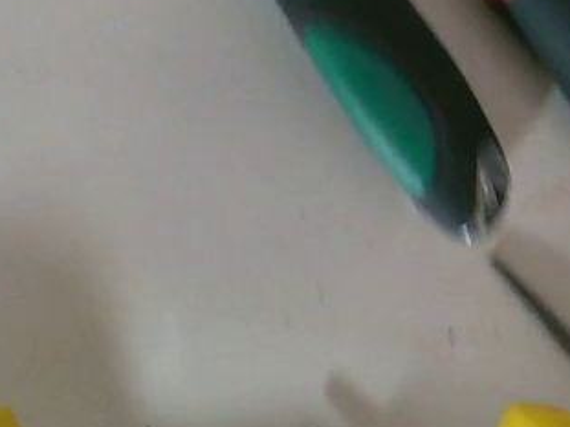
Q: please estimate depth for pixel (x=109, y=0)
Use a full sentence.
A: From where the picture was taken, pixel (x=109, y=0) is about 12.6 centimetres away.
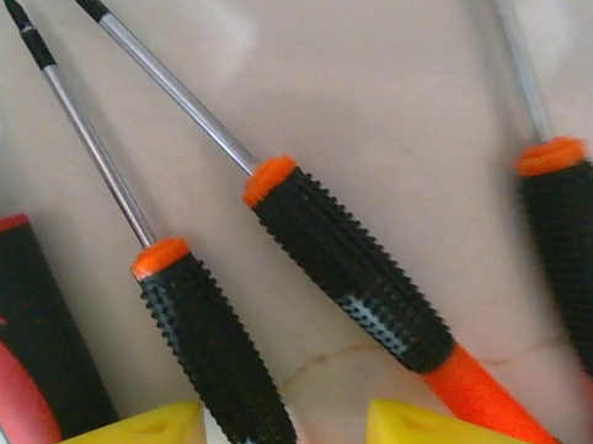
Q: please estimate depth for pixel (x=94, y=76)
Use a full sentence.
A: From where the picture was taken, pixel (x=94, y=76) is about 8.4 centimetres away.
